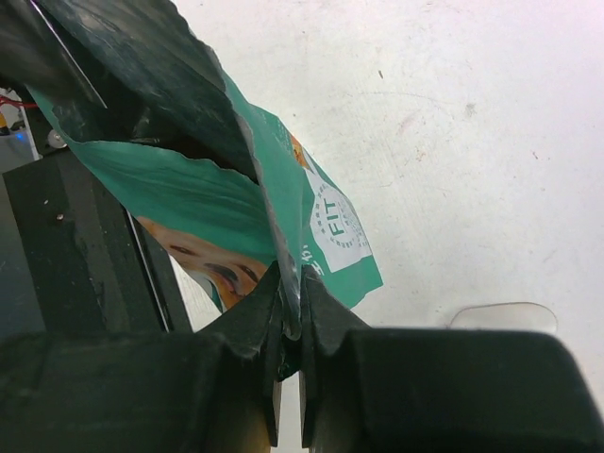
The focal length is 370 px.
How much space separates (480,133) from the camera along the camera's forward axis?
491 mm

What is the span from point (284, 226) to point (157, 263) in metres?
0.403

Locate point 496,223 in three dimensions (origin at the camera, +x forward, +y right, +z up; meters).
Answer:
(0.471, 0.251, 0.003)

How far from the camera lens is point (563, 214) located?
0.471 metres

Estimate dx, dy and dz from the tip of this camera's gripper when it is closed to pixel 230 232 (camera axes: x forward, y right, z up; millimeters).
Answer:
(3, -25, 16)

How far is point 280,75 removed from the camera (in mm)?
507

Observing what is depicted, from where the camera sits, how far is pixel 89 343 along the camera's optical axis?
0.033 m

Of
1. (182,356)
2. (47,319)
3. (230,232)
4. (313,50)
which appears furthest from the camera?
(313,50)

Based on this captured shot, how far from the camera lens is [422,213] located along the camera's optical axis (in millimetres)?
474

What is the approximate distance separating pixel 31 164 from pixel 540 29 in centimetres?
71.9

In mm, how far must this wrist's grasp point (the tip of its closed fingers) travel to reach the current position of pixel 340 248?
42

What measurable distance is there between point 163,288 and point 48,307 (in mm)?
145

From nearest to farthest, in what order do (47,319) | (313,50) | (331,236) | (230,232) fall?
(230,232) → (331,236) → (47,319) → (313,50)

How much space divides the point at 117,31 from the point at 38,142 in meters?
0.473

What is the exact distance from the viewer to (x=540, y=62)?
0.505 meters

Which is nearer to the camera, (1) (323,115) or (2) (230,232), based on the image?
(2) (230,232)

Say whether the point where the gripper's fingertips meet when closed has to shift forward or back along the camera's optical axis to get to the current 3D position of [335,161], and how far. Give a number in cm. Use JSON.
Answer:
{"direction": "forward", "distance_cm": 33.7}

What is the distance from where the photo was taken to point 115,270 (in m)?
0.466

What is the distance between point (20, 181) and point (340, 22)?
484mm

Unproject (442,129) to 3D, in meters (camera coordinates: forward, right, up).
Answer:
(0.492, 0.189, 0.127)

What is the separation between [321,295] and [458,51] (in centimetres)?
52.6

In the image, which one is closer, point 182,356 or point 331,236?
point 182,356

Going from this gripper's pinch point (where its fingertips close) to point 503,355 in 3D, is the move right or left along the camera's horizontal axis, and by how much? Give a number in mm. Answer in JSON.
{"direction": "right", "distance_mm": 21}

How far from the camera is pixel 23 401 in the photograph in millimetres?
29

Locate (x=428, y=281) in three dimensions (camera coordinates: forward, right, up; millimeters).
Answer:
(460, 160, -70)

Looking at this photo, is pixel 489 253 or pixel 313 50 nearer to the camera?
pixel 489 253

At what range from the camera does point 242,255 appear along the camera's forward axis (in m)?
0.158
